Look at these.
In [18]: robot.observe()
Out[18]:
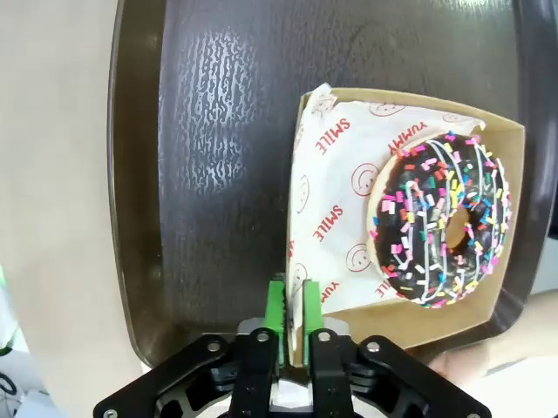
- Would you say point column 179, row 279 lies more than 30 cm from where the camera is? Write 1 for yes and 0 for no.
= 1
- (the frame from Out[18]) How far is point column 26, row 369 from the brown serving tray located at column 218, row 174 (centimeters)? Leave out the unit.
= 206.3
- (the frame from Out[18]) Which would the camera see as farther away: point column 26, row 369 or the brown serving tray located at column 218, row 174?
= point column 26, row 369
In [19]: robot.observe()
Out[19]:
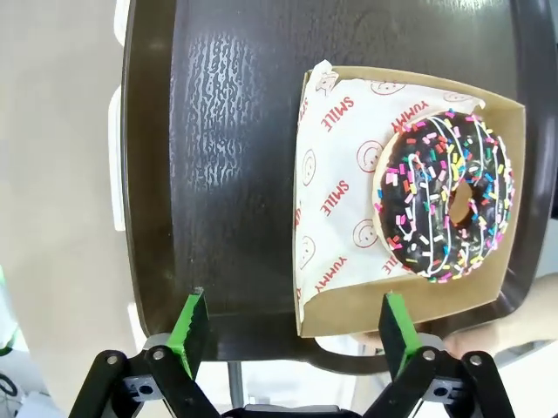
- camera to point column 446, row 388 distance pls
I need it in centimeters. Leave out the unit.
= 8.4
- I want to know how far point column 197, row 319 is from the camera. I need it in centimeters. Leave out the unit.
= 12.9
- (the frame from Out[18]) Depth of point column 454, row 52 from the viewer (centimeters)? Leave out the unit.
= 35.4
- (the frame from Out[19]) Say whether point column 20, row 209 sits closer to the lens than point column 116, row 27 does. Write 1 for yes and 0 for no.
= 0
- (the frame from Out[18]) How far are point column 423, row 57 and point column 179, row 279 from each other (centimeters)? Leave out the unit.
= 42.8
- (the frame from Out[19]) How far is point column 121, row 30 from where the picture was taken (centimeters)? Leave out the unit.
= 28.5
